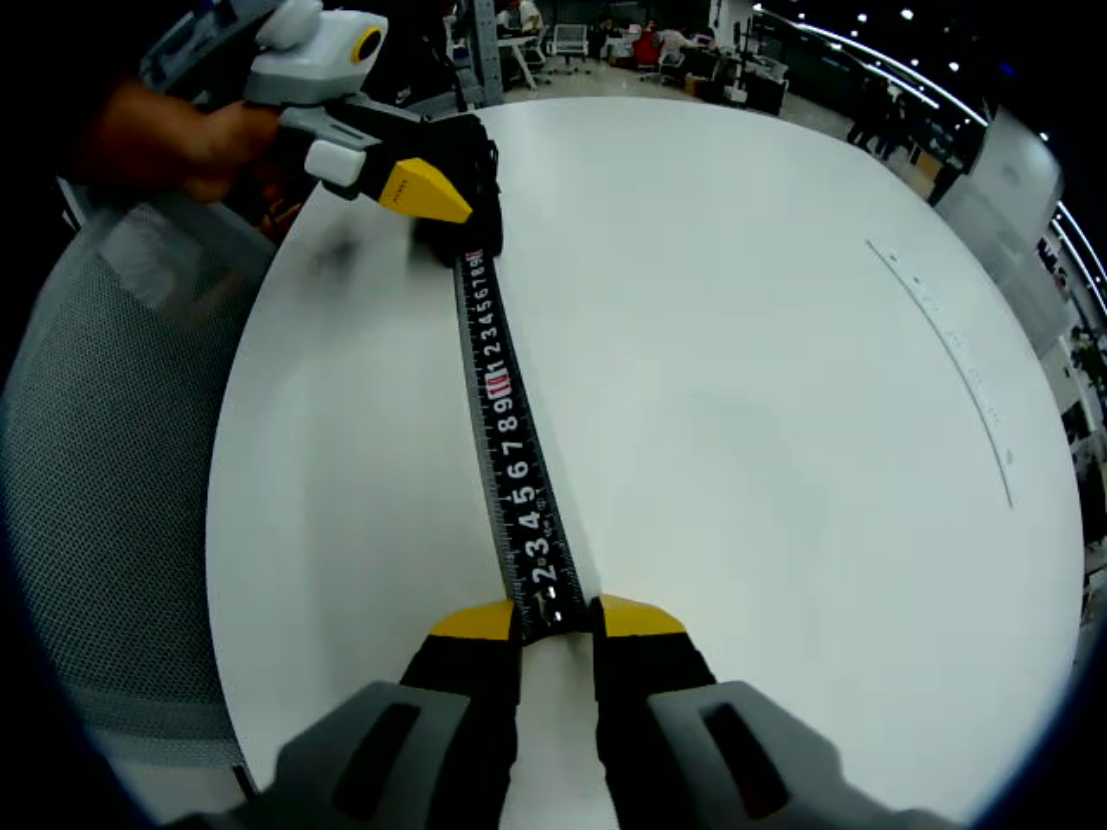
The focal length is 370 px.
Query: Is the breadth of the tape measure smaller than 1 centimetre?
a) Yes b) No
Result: b)
